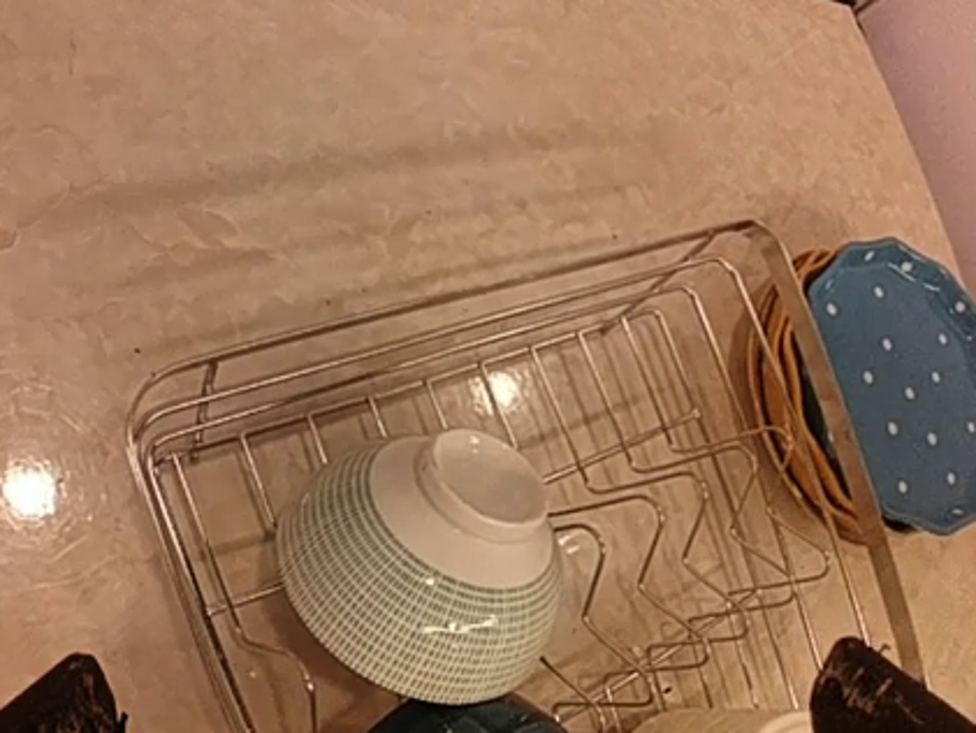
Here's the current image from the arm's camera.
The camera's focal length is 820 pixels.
Width of the bowl at pixel x=416, y=548 please.
Answer:
91 millimeters
Compare the depth of the bowl at pixel x=416, y=548 and the rack. Which is farther?
Answer:
the rack
